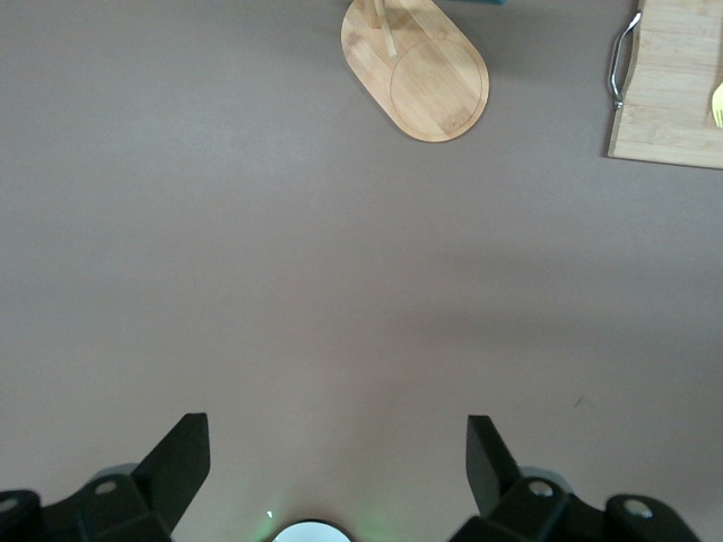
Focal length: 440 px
1. Quick one: depth of the surface at (686, 61)? Report lengths in inches.
21.7 inches
2. What distance separates the rectangular wooden cutting board at (678, 92) from the camera? Report lengths in inches.
22.0 inches
3. Give an estimate of the distance between the surface at (299, 291) and the rectangular wooden cutting board at (678, 92). Report lengths in inches.
22.3 inches
